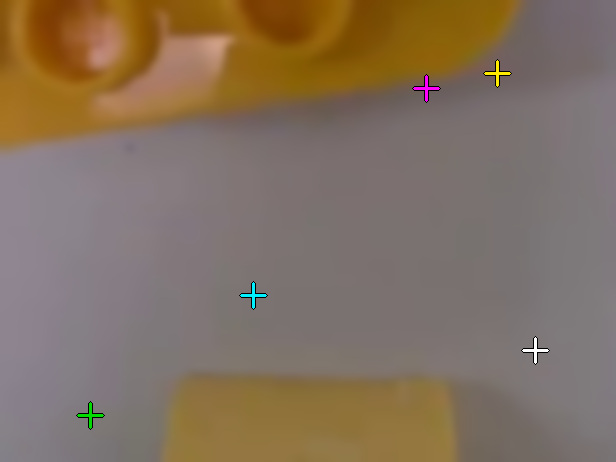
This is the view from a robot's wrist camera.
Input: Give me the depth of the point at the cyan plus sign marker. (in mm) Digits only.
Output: 85
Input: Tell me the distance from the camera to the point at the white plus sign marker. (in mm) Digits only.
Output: 85
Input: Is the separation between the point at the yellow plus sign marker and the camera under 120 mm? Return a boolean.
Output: True
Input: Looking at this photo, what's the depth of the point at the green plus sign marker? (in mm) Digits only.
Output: 90
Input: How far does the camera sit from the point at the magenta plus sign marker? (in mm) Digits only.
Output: 78
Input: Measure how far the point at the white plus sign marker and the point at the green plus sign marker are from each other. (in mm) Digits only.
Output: 54
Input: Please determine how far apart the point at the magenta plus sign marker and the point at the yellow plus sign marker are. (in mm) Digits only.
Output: 7
